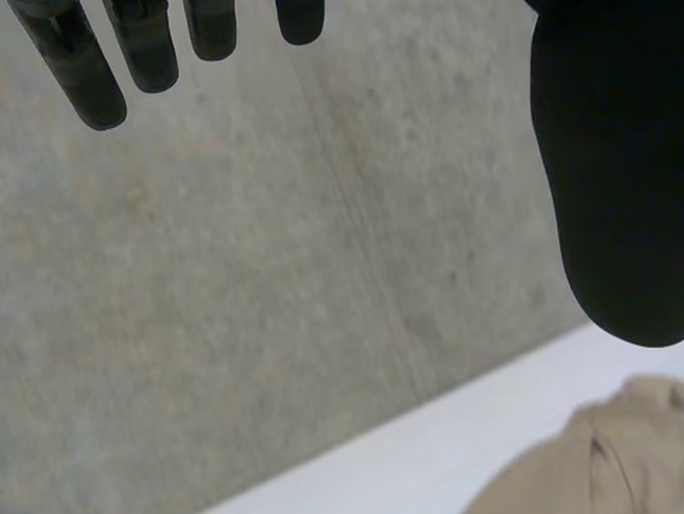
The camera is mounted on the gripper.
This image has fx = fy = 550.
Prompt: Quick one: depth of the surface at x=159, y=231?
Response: The depth is 66.5 cm.

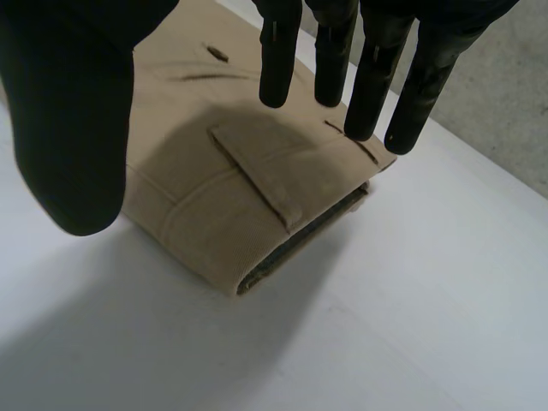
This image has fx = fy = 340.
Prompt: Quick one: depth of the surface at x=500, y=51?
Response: The depth is 52.6 cm.

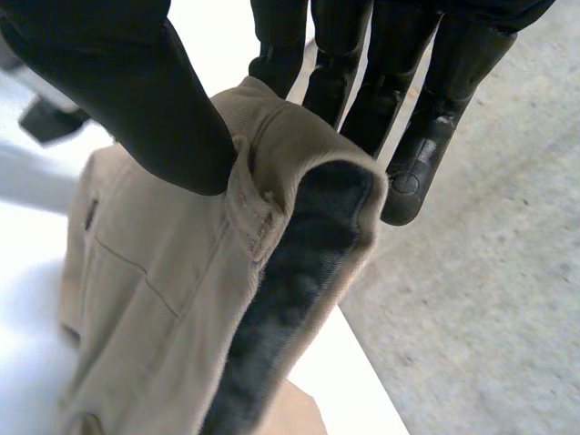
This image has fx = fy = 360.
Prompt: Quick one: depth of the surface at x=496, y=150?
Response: The depth is 69.0 cm.

